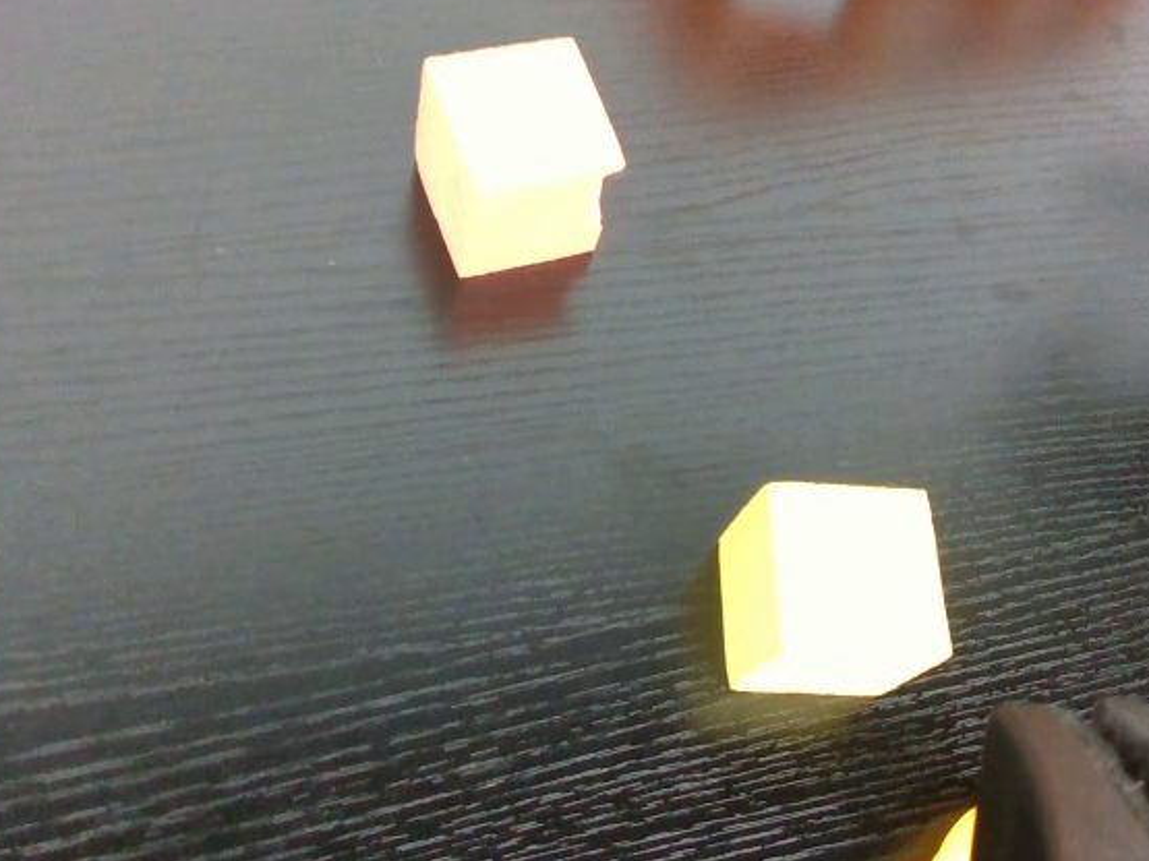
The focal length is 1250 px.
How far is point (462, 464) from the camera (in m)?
0.293
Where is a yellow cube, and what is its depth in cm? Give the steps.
Position in the image: (833, 599)
Endpoints: (721, 588), (940, 588)
Span in pixels = 940 - 721 = 219 px
Actual span: about 4.9 cm
Depth = focal length * actual span / span in pixels = 1250 * 4.9 / 219 = 28.0 cm
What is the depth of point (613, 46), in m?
0.358
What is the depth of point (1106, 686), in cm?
30.0
